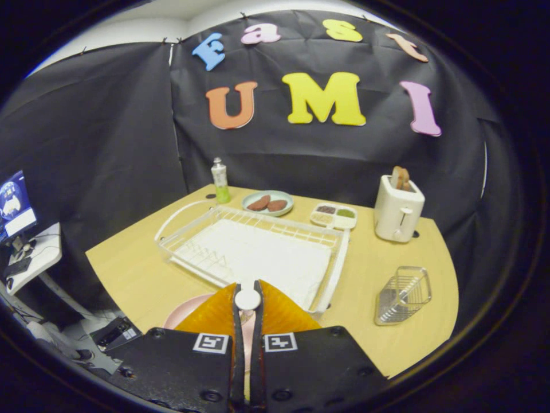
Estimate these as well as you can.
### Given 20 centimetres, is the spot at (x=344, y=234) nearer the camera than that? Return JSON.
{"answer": false}

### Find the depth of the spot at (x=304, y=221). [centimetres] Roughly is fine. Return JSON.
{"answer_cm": 62}

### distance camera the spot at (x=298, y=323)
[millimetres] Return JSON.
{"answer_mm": 81}

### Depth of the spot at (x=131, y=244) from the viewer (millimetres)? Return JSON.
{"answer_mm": 465}

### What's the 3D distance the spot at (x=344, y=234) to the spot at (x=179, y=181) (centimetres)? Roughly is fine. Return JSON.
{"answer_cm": 99}

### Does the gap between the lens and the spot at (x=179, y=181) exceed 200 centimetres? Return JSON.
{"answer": false}

